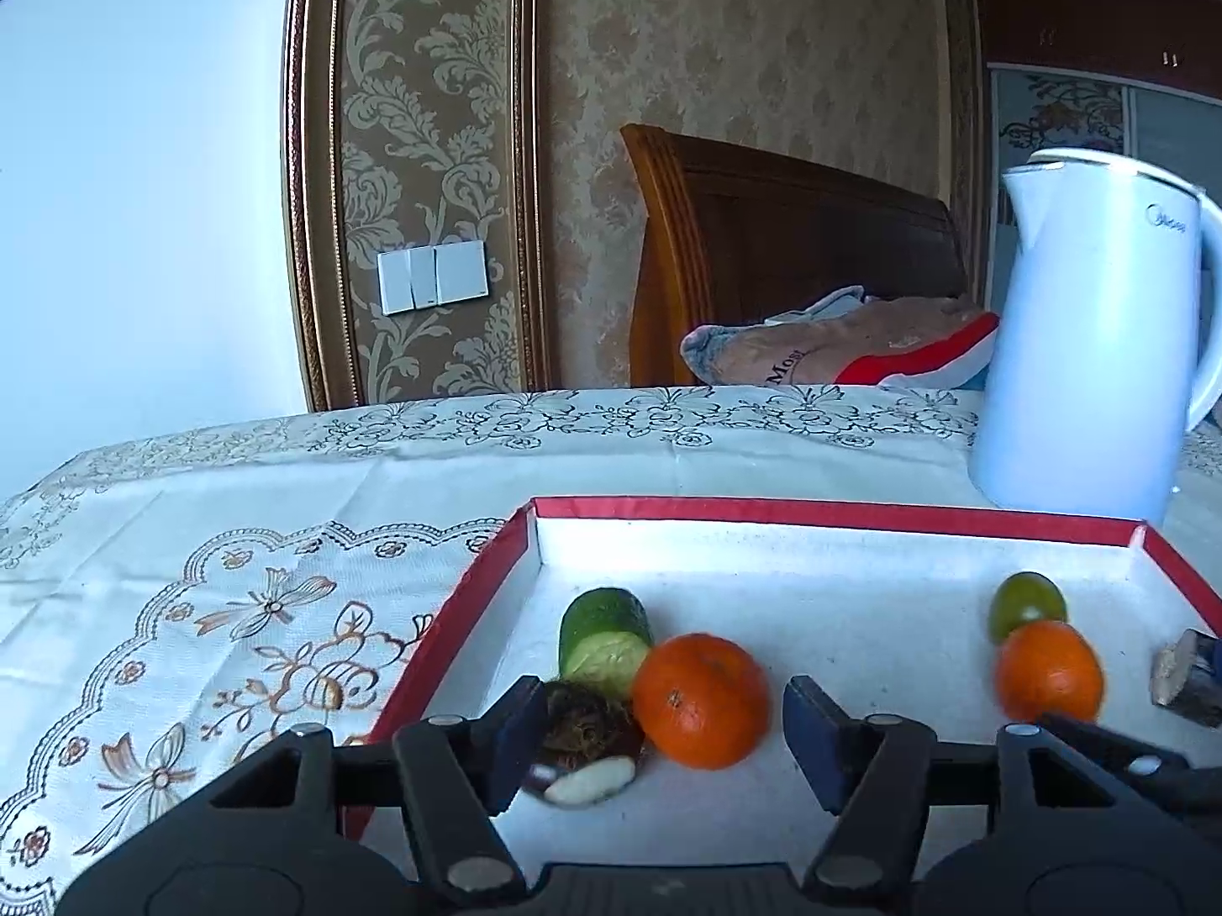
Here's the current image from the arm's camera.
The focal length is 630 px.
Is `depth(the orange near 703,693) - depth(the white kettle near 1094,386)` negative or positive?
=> negative
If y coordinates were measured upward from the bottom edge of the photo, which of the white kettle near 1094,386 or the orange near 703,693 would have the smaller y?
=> the orange
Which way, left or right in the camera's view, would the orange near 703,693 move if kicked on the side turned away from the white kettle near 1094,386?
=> right
